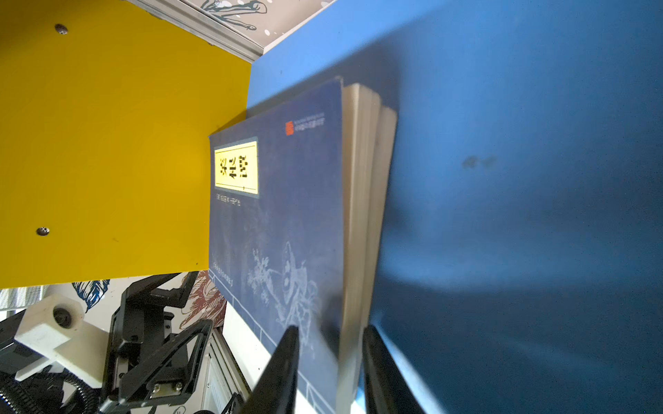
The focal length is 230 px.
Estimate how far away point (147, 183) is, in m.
0.194
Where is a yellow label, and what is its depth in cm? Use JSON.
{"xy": [236, 160], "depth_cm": 16.8}
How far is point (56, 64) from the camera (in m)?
0.155
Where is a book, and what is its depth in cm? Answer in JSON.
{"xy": [300, 163], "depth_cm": 10.5}
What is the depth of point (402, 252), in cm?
9.9
